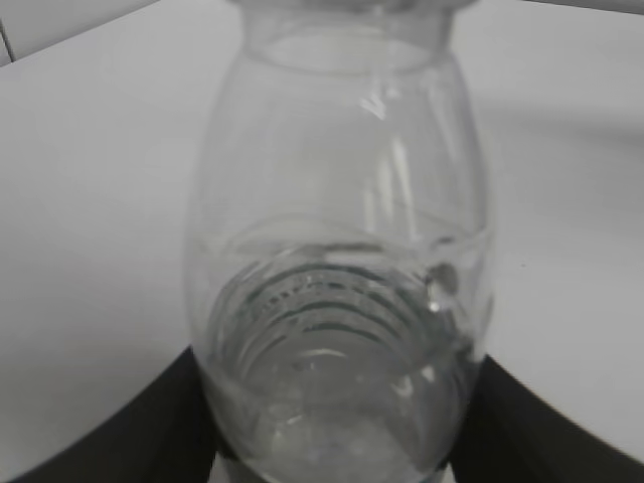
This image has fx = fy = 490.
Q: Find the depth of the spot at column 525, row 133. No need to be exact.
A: about 34 centimetres
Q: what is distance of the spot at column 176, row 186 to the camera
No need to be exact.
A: about 28 centimetres
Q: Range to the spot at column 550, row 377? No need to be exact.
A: about 19 centimetres
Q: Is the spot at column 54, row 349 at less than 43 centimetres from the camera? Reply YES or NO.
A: YES
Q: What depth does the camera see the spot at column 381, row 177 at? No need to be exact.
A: about 30 centimetres
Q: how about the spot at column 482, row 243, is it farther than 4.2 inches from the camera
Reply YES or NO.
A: YES
